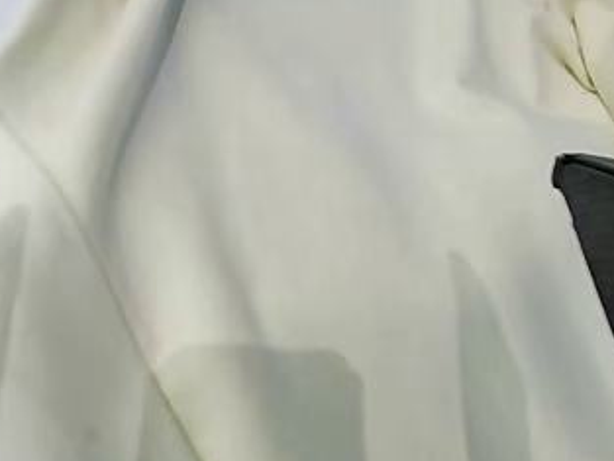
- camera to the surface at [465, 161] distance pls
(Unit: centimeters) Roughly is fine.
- ~19 centimeters.
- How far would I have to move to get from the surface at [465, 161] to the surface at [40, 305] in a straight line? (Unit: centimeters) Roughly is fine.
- ~13 centimeters.
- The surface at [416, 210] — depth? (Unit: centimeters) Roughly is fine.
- ~18 centimeters.
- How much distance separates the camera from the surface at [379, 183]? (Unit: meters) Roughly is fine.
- ~0.17 meters.
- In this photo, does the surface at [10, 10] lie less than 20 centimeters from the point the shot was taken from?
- Yes.
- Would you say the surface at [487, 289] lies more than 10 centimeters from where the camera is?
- Yes.
